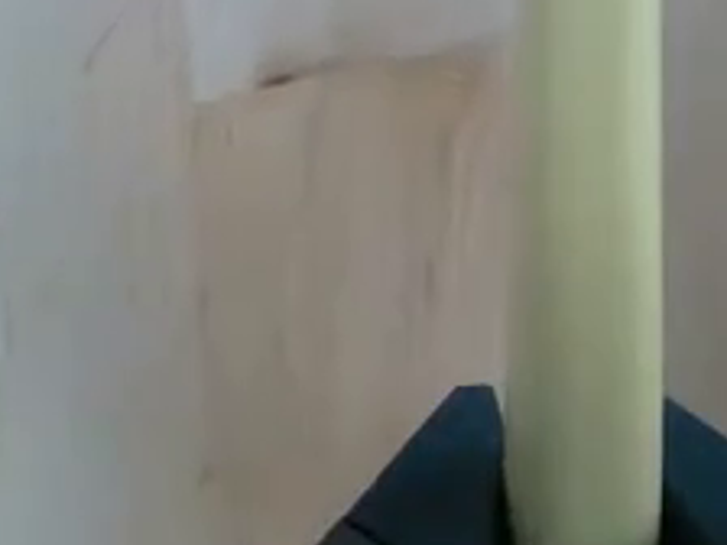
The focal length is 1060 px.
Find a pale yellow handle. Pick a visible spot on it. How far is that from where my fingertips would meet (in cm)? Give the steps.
Where the fingertips would meet: at (576, 441), depth ≈ 10.9 cm
Pale yellow handle: at (585, 306), depth ≈ 7.6 cm
Ahead = object depth - fingertip depth = 7.6 - 10.9 = -3.3 cm
Right of the fingertips ≈ -0.2 cm
Down from the fingertips ≈ -1.5 cm
Straight-line distance = √(ahead² + right² + down²) = √((-3.3)² + (-0.2)² + (-1.5)²) = 3.6 cm
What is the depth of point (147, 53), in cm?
14.7
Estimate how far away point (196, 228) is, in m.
0.143
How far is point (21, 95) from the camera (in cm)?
15.1
